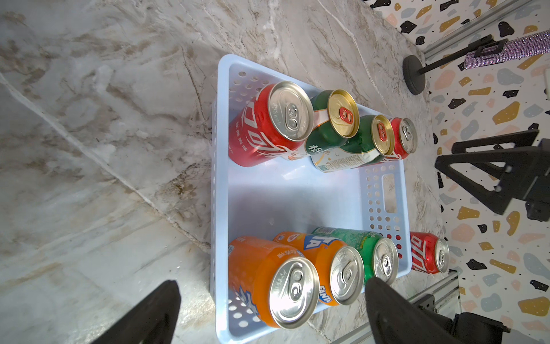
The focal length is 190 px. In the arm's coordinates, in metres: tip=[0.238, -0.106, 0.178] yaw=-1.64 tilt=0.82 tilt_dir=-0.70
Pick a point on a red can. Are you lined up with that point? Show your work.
Red can: at (272, 127)
Going straight down, the gripper lands at: (218, 257)
Gap right in the picture ~ 0.033 m
Gap up in the picture ~ 0.105 m
Picture right, in the arm's axes = (cos(yaw), sin(yaw)) = (cos(-1.64), sin(-1.64)) = (-0.069, -0.998)
Picture up, in the arm's axes = (-sin(yaw), cos(yaw)) = (0.998, -0.069)
Move = gap right * picture right + gap up * picture up = 0.033 * (-0.069, -0.998) + 0.105 * (0.998, -0.069) = (0.103, -0.040) m
Goal = tip + move = (0.238, -0.106) + (0.103, -0.040) = (0.341, -0.146) m
Distance to move = sqrt(0.103**2 + (-0.040)**2) = 0.110 m
Lined up (within 0.02 m)? 0.110 >= 0.02, so no
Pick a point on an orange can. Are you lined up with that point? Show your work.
Orange can: at (273, 278)
Going straight down, the gripper lands at: (218, 257)
Gap right in the picture ~ 0.035 m
Gap up in the picture ~ -0.014 m
Picture right, in the arm's axes = (cos(yaw), sin(yaw)) = (cos(-1.64), sin(-1.64)) = (-0.069, -0.998)
Picture up, in the arm's axes = (-sin(yaw), cos(yaw)) = (0.998, -0.069)
Move = gap right * picture right + gap up * picture up = 0.035 * (-0.069, -0.998) + (-0.014) * (0.998, -0.069) = (-0.016, -0.034) m
Goal = tip + move = (0.238, -0.106) + (-0.016, -0.034) = (0.222, -0.140) m
Distance to move = sqrt((-0.016)**2 + (-0.034)**2) = 0.038 m
Lined up (within 0.02 m)? 0.038 >= 0.02, so no
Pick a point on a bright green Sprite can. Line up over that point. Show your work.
Bright green Sprite can: at (377, 248)
Going straight down, the gripper lands at: (218, 257)
Gap right in the picture ~ 0.182 m
Gap up in the picture ~ -0.005 m (measured in the arm's xy plane; from this camera angle, the point appears above the landing spot)
Picture right, in the arm's axes = (cos(yaw), sin(yaw)) = (cos(-1.64), sin(-1.64)) = (-0.069, -0.998)
Picture up, in the arm's axes = (-sin(yaw), cos(yaw)) = (0.998, -0.069)
Move = gap right * picture right + gap up * picture up = 0.182 * (-0.069, -0.998) + (-0.005) * (0.998, -0.069) = (-0.018, -0.181) m
Goal = tip + move = (0.238, -0.106) + (-0.018, -0.181) = (0.220, -0.287) m
Distance to move = sqrt((-0.018)**2 + (-0.181)**2) = 0.182 m
Lined up before moving (within 0.02 m)? 0.182 >= 0.02, so no
